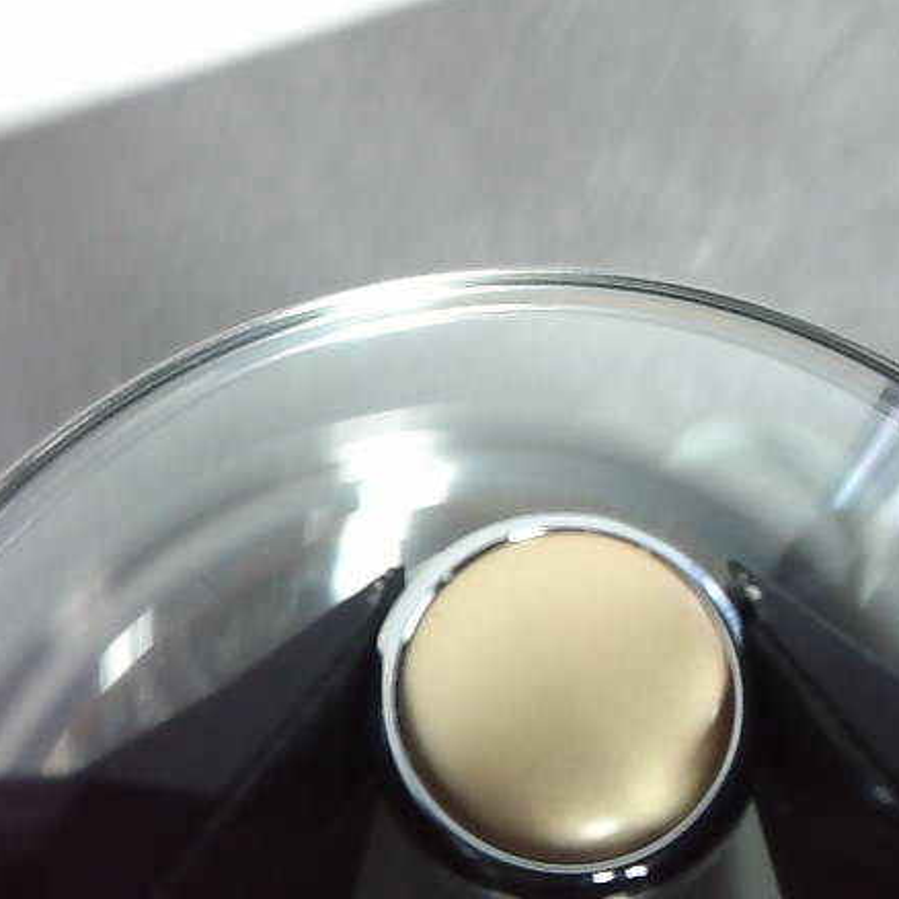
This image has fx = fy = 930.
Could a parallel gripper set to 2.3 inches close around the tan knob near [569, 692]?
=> yes
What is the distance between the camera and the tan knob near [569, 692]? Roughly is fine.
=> approximately 10 centimeters
